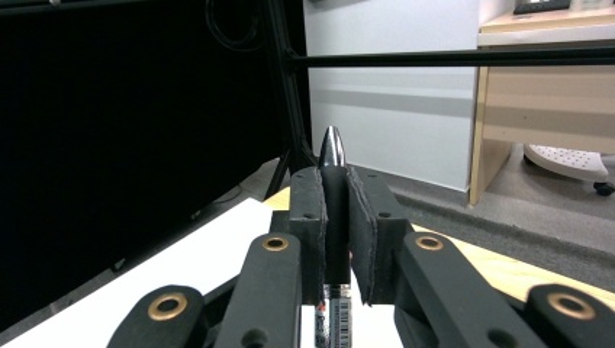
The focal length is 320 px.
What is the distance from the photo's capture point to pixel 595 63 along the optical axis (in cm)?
70.0

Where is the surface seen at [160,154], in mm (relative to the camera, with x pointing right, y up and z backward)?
(-518, 68, -1110)

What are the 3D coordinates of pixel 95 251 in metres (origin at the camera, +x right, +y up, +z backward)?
(-0.692, -0.255, -1.021)

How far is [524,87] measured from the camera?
1.092 m

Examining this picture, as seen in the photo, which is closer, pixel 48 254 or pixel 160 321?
pixel 160 321

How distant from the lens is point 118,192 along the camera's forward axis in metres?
1.031

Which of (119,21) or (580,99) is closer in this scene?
(119,21)

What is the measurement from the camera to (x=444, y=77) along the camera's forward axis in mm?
1220

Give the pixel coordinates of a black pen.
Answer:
(334, 164)

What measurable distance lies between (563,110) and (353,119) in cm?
81.7

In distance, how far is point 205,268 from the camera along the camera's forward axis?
0.395 metres

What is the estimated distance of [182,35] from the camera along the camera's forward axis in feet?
3.545

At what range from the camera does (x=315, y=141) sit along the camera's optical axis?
1.777 meters

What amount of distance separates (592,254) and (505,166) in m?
0.655

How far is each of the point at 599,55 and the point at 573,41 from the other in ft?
0.809

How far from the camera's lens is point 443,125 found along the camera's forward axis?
4.299 feet

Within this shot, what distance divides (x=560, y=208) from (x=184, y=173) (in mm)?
1538

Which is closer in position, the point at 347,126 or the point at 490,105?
the point at 490,105
